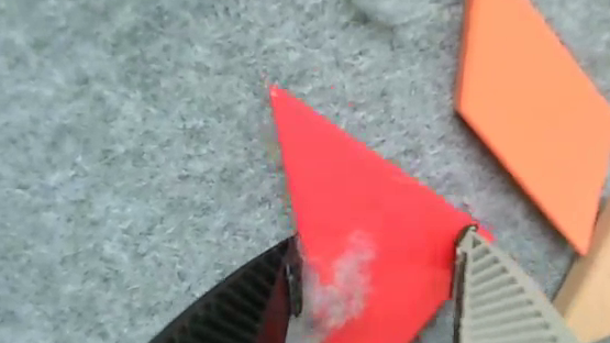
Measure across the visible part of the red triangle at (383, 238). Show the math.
Physical size ~ 4.2 cm
Edges: (305, 254), (471, 221)
Size in the image = sqrt((471 - 305)**2 + (254 - 221)**2) = 169 px
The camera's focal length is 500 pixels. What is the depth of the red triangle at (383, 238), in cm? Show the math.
Depth = focal length * physical size / size in the image = 500 * 4.2 / 169 = 12.4 cm
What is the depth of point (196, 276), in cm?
13.6
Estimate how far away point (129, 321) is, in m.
0.14
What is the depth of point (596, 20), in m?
0.11
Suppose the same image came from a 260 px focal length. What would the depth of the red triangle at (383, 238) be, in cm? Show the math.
Depth = focal length * physical size / size in the image = 260 * 4.2 / 169 = 6.5 cm
